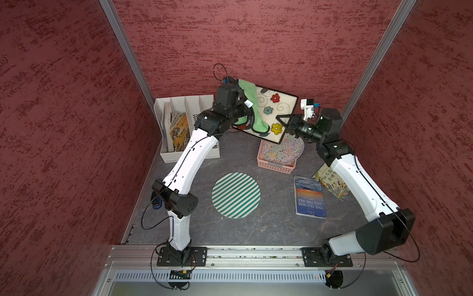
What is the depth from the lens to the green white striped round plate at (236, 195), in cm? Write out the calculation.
Real size: about 24.9 cm
Edges: (219, 212), (253, 178)
Size in pixels = sqrt((253 - 219)^2 + (212 - 178)^2) = 48 px
Focal length: about 180 px
Distance from the camera = focal length * real size / size in pixels = 180 * 24.9 / 48 = 93.4 cm
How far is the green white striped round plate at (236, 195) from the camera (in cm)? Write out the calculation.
Real size: about 25.3 cm
Edges: (219, 178), (253, 212)
Size in pixels = sqrt((253 - 219)^2 + (212 - 178)^2) = 48 px
Distance from the camera = focal length * real size / size in pixels = 180 * 25.3 / 48 = 94.9 cm
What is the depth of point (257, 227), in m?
0.836
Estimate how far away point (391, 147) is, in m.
0.804
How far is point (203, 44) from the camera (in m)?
0.835
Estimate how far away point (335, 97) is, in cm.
107.3
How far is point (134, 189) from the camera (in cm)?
93.0
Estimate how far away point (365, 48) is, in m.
0.858
